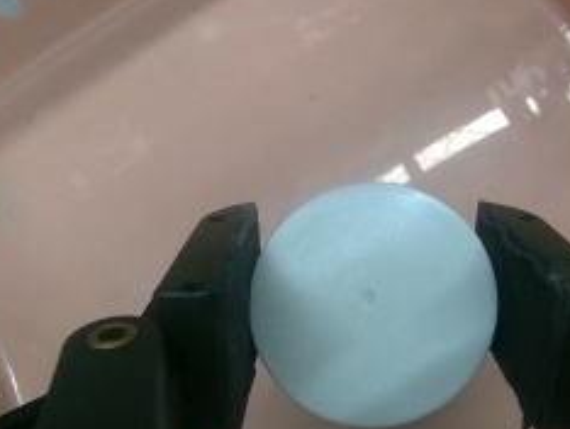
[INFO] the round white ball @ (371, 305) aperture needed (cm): 3.9
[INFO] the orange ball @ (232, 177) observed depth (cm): Not in the image.
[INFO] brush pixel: Brush not found.
